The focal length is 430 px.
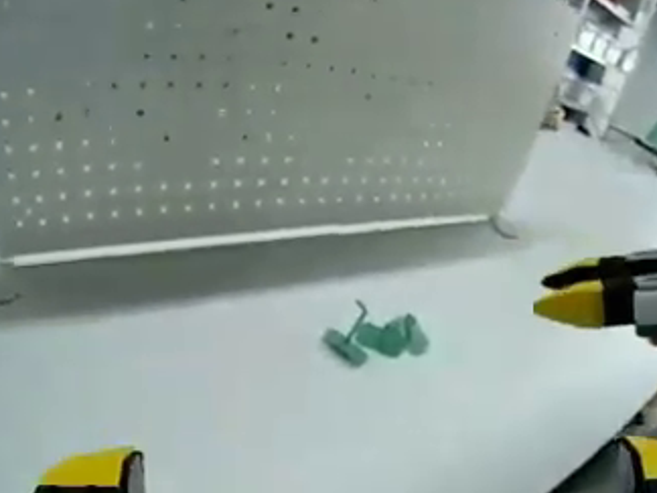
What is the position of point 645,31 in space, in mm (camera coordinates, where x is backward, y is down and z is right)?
(-3659, -2651, 3729)

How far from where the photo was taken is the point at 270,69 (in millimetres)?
374

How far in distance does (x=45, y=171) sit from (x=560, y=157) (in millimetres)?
1311

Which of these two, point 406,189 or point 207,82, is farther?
point 406,189

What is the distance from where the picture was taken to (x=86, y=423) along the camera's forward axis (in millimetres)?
261

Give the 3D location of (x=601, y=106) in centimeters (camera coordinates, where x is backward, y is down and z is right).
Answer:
(-386.4, -156.8, 295.1)

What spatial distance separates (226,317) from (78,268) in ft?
0.551

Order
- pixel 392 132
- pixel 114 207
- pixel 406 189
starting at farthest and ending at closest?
pixel 406 189, pixel 392 132, pixel 114 207

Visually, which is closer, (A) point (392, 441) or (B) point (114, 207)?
(A) point (392, 441)

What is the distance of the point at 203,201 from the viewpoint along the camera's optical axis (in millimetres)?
428

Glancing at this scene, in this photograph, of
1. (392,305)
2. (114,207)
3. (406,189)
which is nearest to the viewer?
(114,207)

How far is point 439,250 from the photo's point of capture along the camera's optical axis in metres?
0.556

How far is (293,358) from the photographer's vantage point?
360 millimetres

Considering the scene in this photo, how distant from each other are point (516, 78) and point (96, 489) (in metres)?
0.597

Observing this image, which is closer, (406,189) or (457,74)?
(457,74)

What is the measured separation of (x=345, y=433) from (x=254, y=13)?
35.4 centimetres

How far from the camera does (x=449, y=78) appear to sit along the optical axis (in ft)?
1.523

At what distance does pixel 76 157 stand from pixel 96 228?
0.079 metres

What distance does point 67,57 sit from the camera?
283mm

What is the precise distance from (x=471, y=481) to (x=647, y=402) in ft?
0.945

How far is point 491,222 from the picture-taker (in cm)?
66.0

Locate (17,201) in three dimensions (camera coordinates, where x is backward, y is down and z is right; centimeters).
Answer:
(-32.8, -4.2, -29.6)

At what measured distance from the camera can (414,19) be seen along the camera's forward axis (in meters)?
0.399
